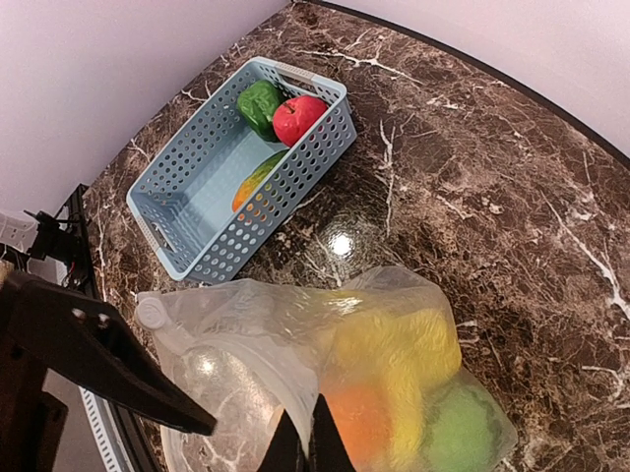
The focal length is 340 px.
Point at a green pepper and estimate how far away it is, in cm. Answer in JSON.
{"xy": [259, 102], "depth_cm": 44.7}
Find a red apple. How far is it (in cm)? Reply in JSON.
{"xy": [298, 113], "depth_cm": 39.2}
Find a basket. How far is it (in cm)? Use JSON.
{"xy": [230, 147], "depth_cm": 52.0}
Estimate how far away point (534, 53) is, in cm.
32.2
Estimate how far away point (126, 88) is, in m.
0.64
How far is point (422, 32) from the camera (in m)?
0.48
